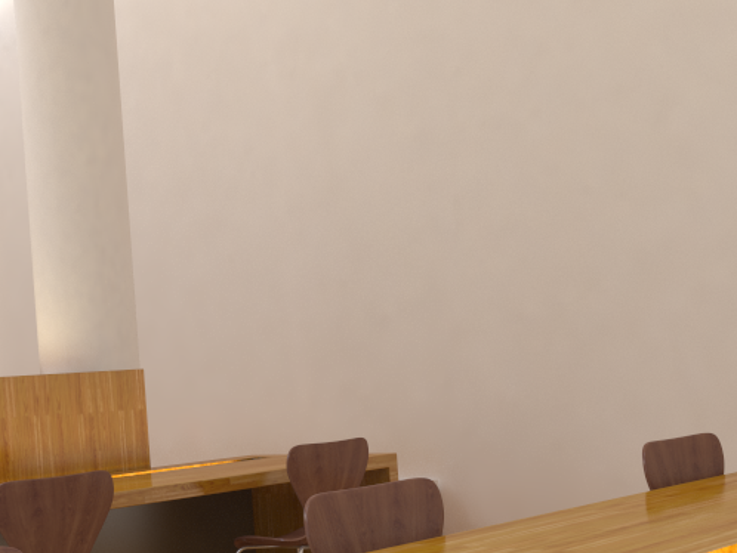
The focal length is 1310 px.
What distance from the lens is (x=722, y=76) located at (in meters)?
5.41

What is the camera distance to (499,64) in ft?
20.0

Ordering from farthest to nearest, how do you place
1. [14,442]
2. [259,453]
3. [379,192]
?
[259,453], [379,192], [14,442]

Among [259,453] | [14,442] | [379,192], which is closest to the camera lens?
[14,442]

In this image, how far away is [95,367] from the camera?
535 centimetres

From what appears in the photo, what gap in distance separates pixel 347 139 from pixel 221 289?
1.17 meters

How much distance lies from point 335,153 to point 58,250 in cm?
181

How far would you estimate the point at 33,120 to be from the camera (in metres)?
5.46

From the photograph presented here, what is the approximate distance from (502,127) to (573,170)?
0.42 meters

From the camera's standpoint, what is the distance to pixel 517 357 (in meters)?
6.00

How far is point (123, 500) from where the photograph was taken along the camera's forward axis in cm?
383

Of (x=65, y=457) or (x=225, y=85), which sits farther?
(x=225, y=85)

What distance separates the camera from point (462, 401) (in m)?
6.18

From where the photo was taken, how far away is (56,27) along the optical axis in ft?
17.9

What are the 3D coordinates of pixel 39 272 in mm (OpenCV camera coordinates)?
(-1381, -20, 5432)

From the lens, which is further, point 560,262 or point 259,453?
point 259,453

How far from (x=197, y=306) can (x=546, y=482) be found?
7.88 feet

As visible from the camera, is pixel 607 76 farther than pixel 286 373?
No

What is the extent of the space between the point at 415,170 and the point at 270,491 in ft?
6.26

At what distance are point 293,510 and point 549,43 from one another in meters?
2.35

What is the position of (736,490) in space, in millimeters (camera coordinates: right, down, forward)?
(770, 452, 2827)

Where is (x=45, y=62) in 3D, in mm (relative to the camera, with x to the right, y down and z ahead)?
(-1342, -889, 5435)

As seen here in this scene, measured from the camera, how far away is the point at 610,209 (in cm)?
572
